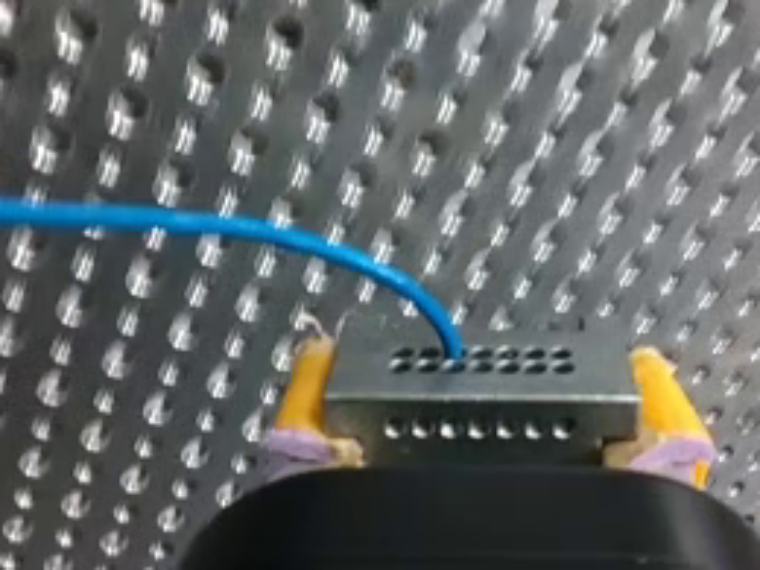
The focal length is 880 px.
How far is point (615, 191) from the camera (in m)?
0.241
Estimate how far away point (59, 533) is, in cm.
27.3
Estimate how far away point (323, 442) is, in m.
0.112
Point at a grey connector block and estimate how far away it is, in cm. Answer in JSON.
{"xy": [477, 396], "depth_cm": 11.1}
